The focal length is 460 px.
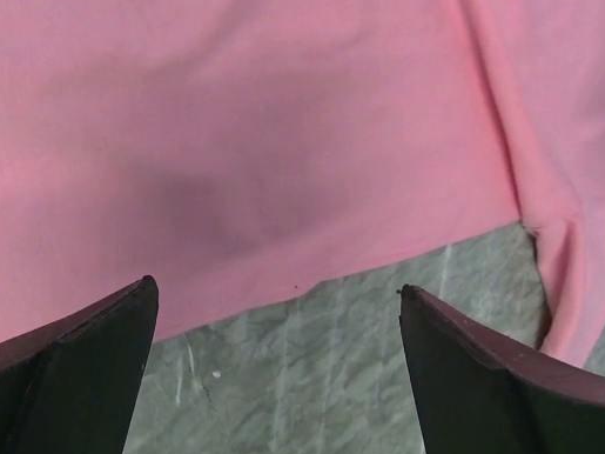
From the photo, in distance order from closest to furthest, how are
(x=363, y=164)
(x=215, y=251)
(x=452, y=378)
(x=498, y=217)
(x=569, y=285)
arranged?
(x=452, y=378) → (x=215, y=251) → (x=363, y=164) → (x=498, y=217) → (x=569, y=285)

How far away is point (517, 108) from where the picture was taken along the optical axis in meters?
0.281

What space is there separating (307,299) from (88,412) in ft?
0.479

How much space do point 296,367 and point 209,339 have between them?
2.06 inches

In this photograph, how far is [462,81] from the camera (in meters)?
0.261

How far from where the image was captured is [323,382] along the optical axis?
9.89 inches

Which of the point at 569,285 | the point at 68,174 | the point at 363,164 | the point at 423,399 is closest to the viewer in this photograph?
the point at 423,399

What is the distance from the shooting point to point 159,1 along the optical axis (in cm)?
18.4

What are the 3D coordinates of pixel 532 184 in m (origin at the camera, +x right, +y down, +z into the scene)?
(0.145, -0.027, 0.291)

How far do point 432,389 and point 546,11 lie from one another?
266 mm

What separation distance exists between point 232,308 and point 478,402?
149 millimetres

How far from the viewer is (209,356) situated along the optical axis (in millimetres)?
218

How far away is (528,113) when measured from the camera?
28.6cm

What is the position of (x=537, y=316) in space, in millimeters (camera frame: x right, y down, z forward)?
(167, 64, 327)

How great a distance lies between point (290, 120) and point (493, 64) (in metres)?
0.134

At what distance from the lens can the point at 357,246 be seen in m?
0.246

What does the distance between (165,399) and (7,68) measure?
152mm

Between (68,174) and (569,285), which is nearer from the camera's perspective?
(68,174)

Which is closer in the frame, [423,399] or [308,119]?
[423,399]

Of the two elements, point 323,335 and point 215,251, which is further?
point 323,335

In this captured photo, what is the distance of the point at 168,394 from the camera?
21.2cm

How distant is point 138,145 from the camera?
7.43 inches

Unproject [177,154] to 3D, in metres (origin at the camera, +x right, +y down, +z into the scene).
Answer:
(-0.053, -0.031, 0.196)
